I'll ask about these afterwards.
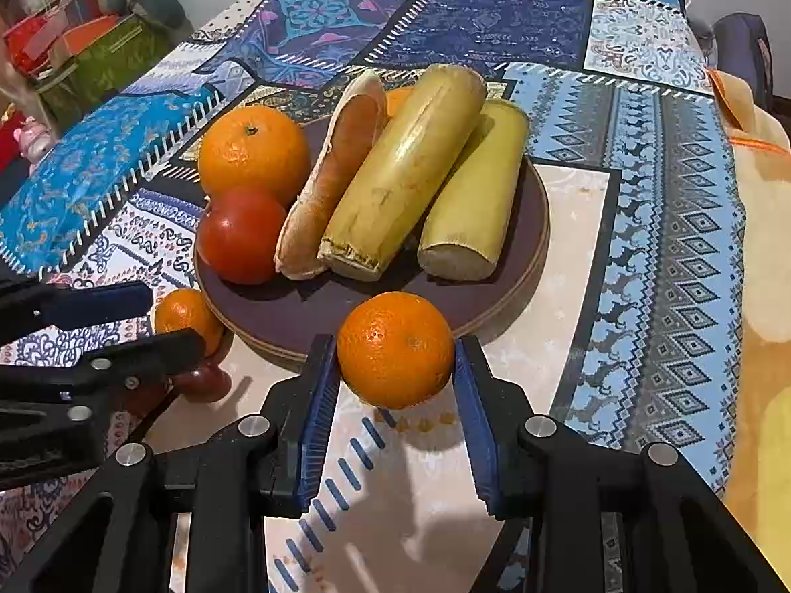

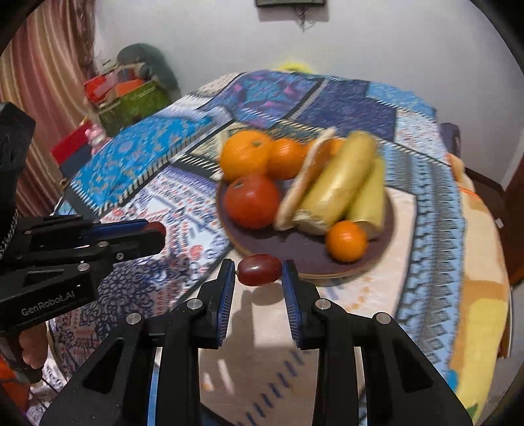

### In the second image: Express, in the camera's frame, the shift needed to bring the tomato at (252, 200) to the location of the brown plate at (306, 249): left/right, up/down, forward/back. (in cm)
4.8 cm to the right, then 4.1 cm down, then 1.6 cm forward.

